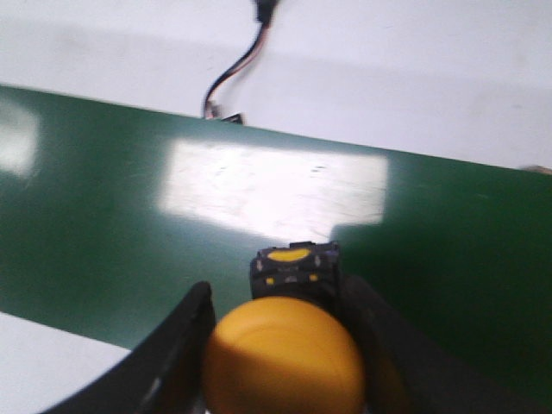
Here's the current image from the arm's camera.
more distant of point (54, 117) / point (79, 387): Point (79, 387).
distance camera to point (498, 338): 0.22 m.
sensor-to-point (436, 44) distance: 0.30 m.
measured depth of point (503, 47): 0.30 m.
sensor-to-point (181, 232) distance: 0.26 m.
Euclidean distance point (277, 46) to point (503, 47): 0.16 m.
